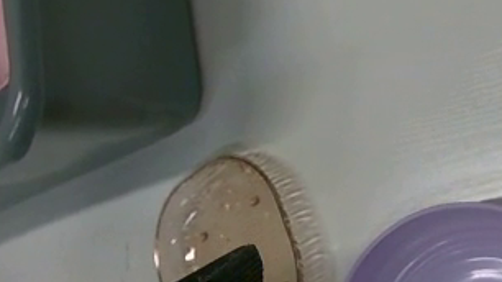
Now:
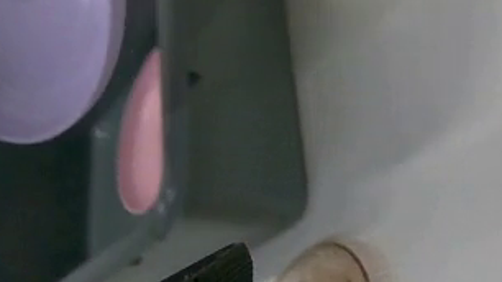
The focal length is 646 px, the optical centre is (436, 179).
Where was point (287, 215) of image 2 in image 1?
[179, 114]
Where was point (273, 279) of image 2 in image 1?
[165, 184]
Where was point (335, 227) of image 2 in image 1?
[239, 132]
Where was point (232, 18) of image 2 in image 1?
out of view
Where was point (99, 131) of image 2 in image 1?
out of view
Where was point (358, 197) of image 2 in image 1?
[266, 101]
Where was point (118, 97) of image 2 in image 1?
out of view
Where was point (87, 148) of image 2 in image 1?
out of view
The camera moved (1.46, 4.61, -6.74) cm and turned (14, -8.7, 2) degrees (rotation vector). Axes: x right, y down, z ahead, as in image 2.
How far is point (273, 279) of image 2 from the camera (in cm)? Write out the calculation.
In image 1: (165, 184)
Lens distortion: small
With the camera's turn undone = (165, 184) rotated by (-14, 8.7, -2) degrees = (271, 349)
Parallax in y = 349 - 279 = 70 px
Pixels from centre = 349 - 179 = 170 px
Depth = (focal length * move down - pixels from centre * move ahead) / parallax = (646 * 4.61 - 170 * (-6.74)) / 70 = (2978.06 - (-1145.8)) / 70 = 4123.86 / 70 = 58.9 cm
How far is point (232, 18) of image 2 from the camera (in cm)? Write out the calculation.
In image 1: out of view, so can't triangulate
Depth by eye ~ 56.3 cm
